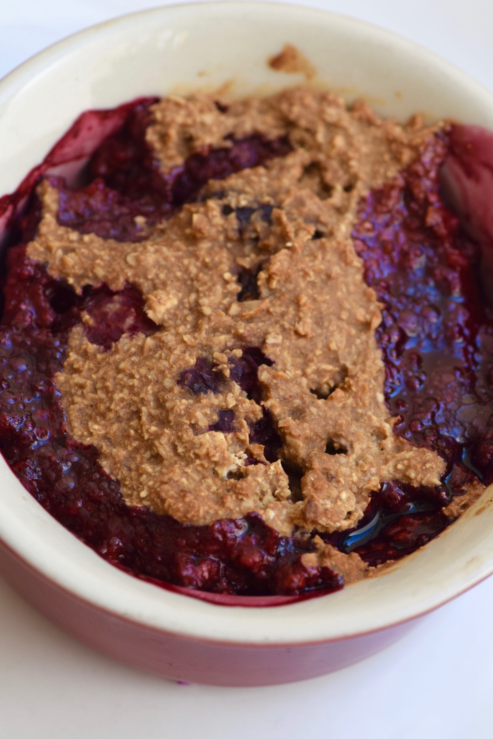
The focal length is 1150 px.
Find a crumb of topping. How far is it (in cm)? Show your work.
Location: (292, 62)
Endpoints: (271, 56), (316, 71)
Size in pixels = √((316 − 271)² + (71 − 56)²) = 47 px
Physical size ≈ 1.1 cm
Depth = focal length × physical size ÷ size in pixels = 1150 × 1.1 ÷ 47 = 26.9 cm
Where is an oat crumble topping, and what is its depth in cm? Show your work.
Location: (272, 318)
Endpoints: (235, 517), (261, 100)
Size in pixels = √((261 − 235)² + (517 − 100)²) = 418 px
Physical size ≈ 8.7 cm
Depth = focal length × physical size ÷ size in pixels = 1150 × 8.7 ÷ 418 = 23.9 cm
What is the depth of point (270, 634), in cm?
20.3
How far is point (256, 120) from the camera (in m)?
0.278
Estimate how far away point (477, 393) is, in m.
0.256
